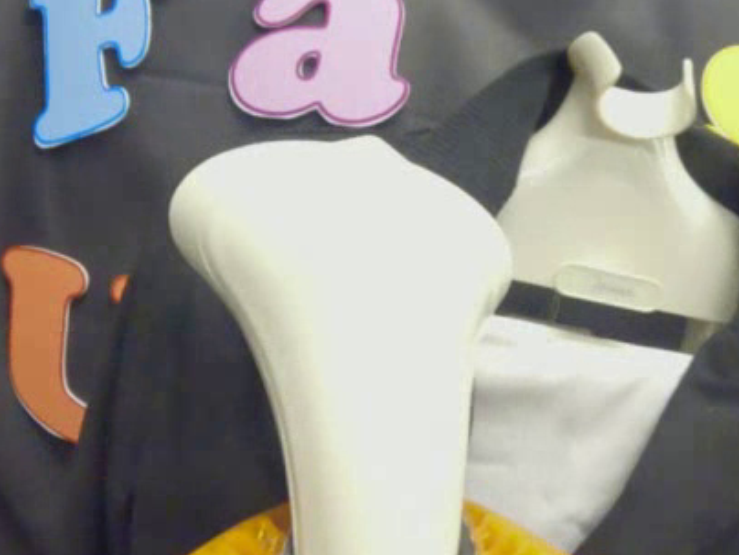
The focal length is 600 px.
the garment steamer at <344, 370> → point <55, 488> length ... 86.9 centimeters
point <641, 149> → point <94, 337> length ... 72.0 centimeters
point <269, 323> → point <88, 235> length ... 71.5 centimeters
